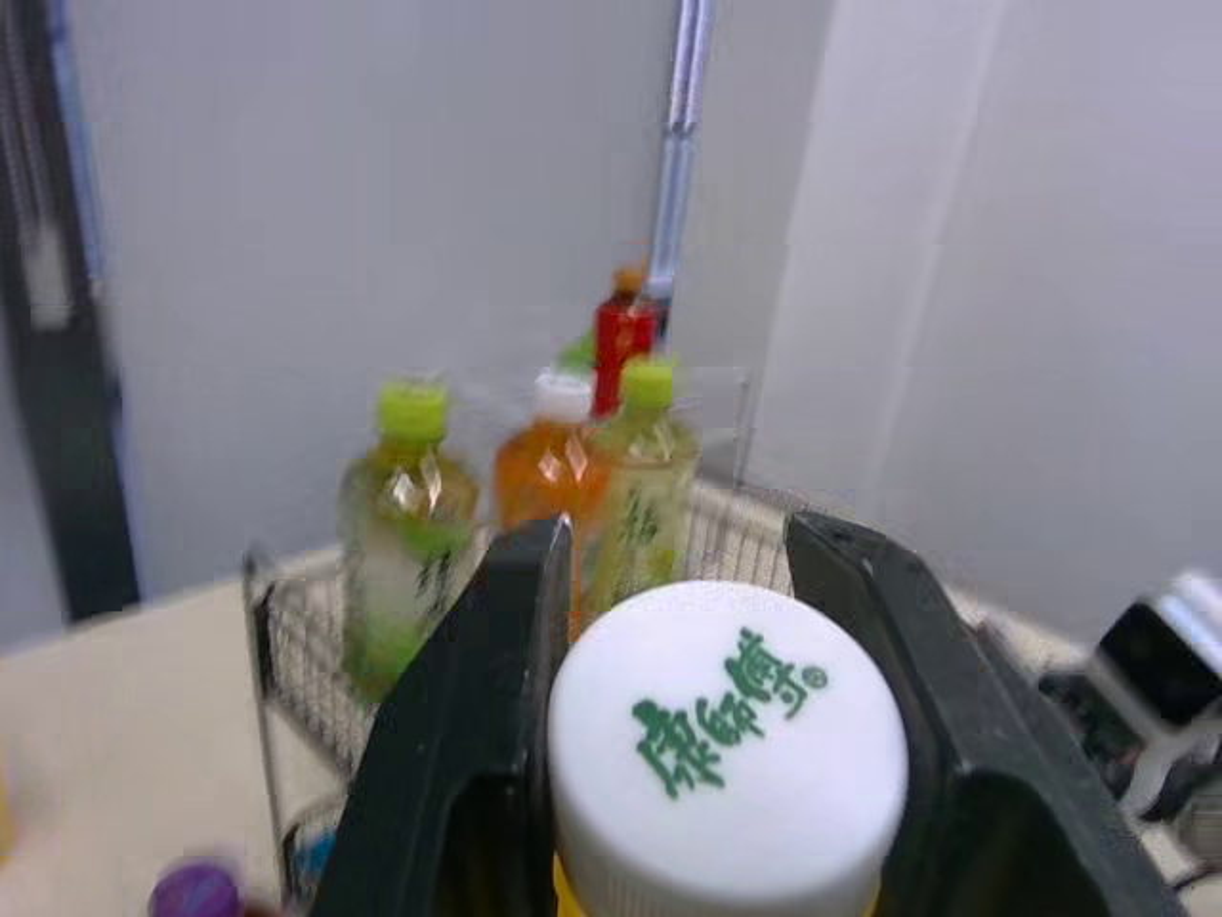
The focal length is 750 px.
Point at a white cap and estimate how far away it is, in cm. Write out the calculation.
Location: (728, 749)
Edges: (548, 749), (905, 749)
Span in pixels = 905 − 548 = 357 px
Real span ≈ 3.0 cm
Distance from the camera = focal length × real span ÷ span in pixels = 750 × 3.0 ÷ 357 = 6.3 cm
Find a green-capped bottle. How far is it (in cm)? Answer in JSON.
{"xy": [409, 497], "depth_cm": 33.4}
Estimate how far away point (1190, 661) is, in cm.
30.8
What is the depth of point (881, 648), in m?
0.071
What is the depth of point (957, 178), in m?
1.048
